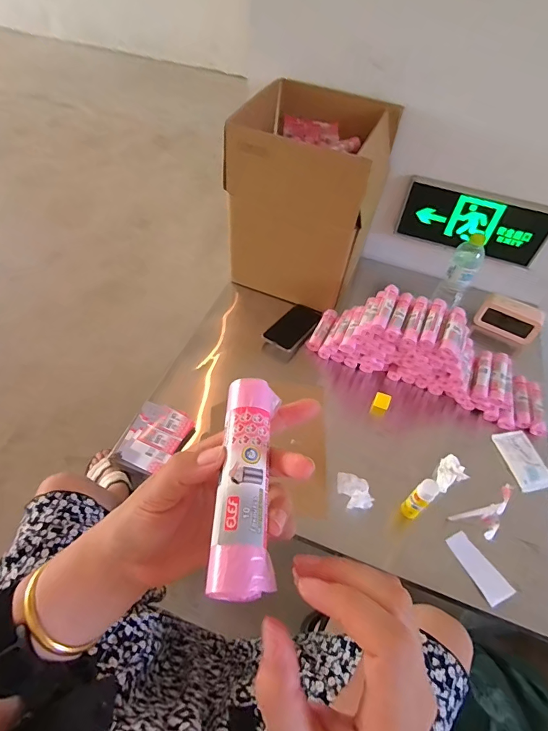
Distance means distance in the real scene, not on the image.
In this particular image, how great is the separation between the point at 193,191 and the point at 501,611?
7.752ft

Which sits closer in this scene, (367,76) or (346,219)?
(346,219)

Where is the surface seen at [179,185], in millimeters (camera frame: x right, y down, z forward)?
(-568, -1083, 2403)

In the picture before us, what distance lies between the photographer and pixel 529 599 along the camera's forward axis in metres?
0.654

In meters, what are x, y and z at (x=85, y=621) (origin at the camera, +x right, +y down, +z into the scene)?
(-0.124, 0.169, 0.263)

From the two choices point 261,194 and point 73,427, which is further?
point 73,427

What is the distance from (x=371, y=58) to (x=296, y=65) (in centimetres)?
17.2

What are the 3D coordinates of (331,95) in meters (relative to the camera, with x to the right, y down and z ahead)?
(0.130, -0.609, 0.900)

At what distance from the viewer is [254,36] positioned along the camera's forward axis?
35.55 inches

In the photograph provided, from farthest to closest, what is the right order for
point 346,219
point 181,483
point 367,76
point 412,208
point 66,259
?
1. point 66,259
2. point 412,208
3. point 367,76
4. point 346,219
5. point 181,483

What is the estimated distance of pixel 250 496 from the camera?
210mm

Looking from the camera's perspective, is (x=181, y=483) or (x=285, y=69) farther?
(x=285, y=69)

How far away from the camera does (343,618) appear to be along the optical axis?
17.4cm

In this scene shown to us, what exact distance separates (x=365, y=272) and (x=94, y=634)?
4.211 feet

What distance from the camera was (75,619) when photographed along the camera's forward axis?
260mm

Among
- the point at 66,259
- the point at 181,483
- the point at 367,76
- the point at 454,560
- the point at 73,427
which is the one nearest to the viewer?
the point at 181,483

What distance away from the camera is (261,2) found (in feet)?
2.807

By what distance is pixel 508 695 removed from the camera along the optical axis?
784 mm

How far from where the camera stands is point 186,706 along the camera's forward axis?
468 mm

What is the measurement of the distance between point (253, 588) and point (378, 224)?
104.7 centimetres

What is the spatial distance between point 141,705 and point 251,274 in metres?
0.822

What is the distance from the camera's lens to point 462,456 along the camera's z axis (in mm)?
918

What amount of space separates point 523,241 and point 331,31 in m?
0.655
